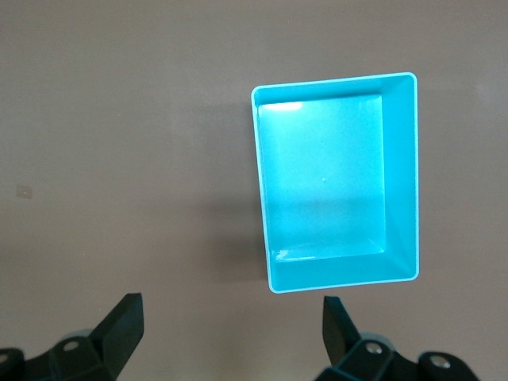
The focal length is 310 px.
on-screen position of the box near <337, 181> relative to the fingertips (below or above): above
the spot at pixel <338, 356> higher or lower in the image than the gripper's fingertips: lower
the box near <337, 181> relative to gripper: 16.4 centimeters to the right / 3.2 centimeters up / 40.3 centimeters forward
